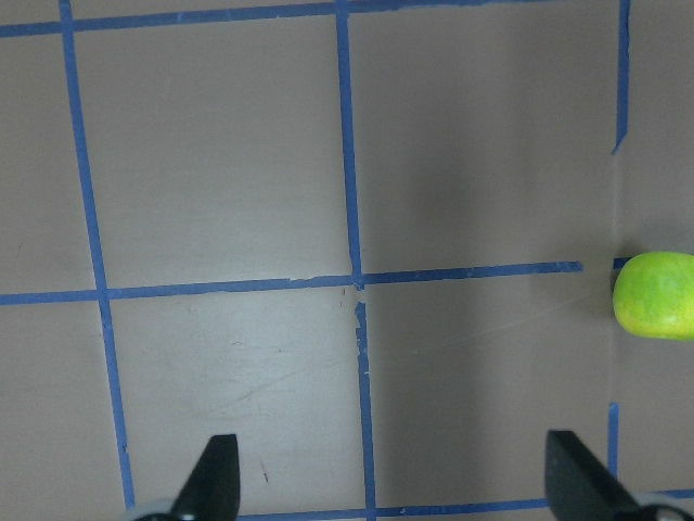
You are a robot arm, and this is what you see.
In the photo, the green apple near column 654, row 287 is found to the right of the gripper.
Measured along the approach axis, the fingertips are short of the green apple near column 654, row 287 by 251 mm.
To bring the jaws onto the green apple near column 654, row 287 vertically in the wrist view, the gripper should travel 10 mm up.
